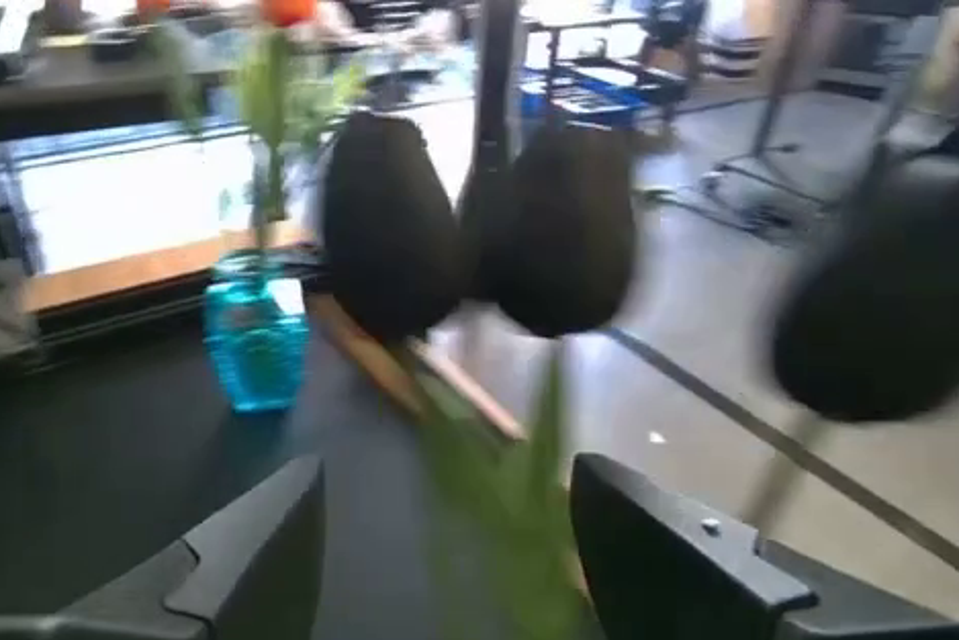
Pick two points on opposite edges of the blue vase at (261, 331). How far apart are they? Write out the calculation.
Actual size ~ 7.9 cm
Opposite edges: (205, 331), (307, 331)
Size in the image = 307 - 205 = 102 px
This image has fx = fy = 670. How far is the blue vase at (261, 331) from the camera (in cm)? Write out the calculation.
Depth = focal length * actual size / size in the image = 670 * 7.9 / 102 = 51.9 cm
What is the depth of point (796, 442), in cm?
182.2
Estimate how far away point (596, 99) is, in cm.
371.5
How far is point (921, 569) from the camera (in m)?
1.49
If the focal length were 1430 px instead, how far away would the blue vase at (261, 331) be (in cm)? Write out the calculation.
Depth = focal length * actual size / size in the image = 1430 * 7.9 / 102 = 110.8 cm
